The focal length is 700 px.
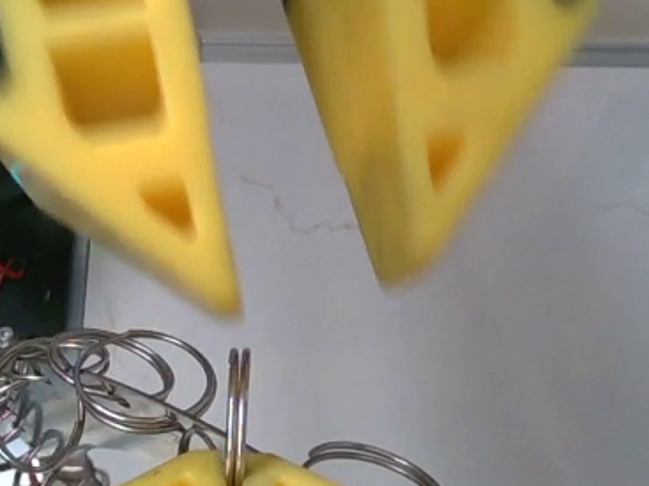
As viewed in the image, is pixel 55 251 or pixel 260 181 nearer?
pixel 55 251

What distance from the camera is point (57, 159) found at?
2.69 inches

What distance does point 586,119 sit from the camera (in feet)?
2.17

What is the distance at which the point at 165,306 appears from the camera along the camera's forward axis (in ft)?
1.51

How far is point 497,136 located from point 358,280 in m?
0.42

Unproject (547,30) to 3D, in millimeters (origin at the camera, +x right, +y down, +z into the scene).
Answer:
(24, -24, 81)

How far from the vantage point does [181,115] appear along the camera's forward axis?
7.1 cm

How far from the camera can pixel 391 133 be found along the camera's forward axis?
83 mm

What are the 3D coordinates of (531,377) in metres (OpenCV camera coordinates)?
(0.133, 0.088, 0.476)

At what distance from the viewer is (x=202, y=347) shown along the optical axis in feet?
1.47

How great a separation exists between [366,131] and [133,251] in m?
0.04

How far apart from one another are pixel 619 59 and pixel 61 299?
0.63m

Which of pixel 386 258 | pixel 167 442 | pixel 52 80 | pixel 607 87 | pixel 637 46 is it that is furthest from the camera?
pixel 637 46

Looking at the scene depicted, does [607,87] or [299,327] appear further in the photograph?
[607,87]

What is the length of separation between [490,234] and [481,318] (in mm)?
81

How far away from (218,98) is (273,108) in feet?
0.16

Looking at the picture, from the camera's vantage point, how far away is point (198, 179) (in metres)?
0.07

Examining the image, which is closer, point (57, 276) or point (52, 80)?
point (52, 80)

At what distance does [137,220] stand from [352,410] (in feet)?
1.26

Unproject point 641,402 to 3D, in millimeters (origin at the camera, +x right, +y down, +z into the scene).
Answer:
(202, 103, 479)

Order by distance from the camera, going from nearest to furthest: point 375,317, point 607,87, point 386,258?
point 386,258, point 375,317, point 607,87

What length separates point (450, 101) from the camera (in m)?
0.08

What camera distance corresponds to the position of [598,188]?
60.4cm
